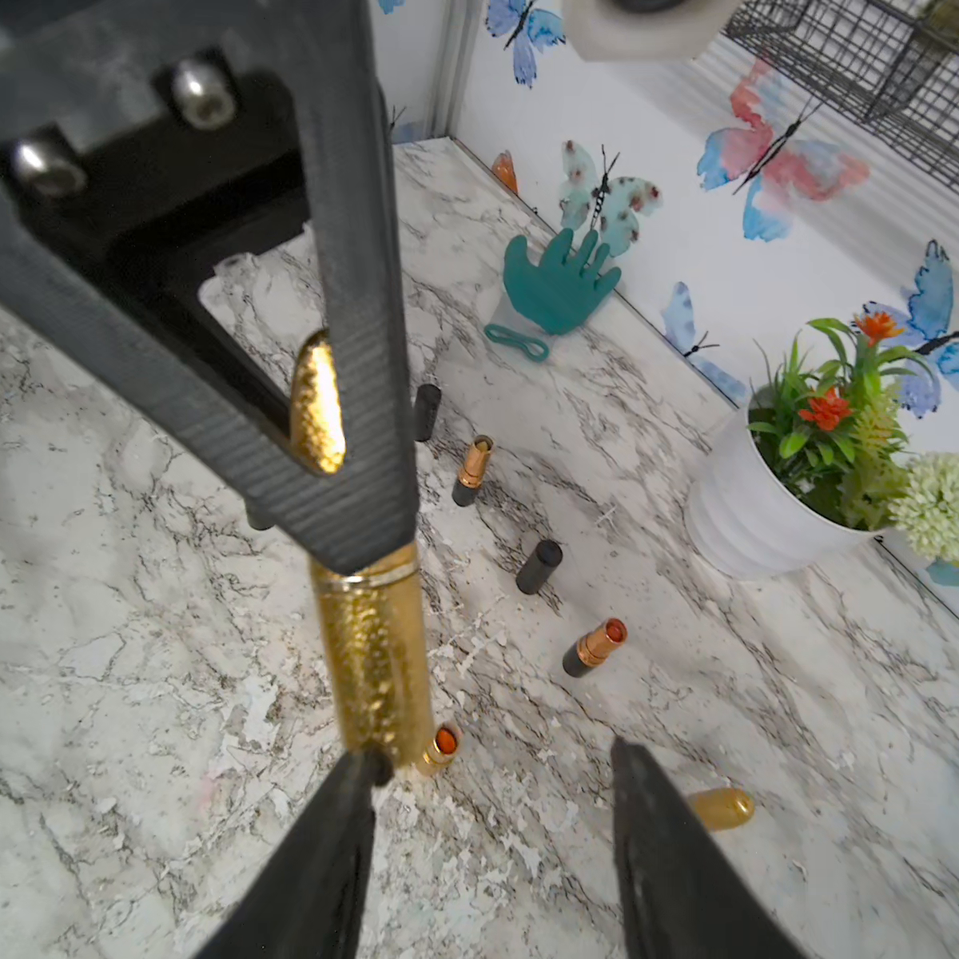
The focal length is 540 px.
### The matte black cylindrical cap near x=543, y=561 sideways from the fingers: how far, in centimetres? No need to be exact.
right by 4

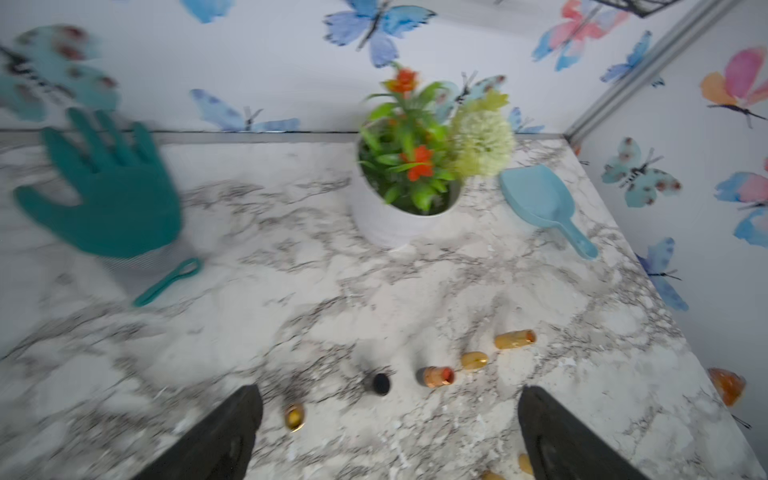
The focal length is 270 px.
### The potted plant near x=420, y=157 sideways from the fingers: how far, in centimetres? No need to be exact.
right by 3

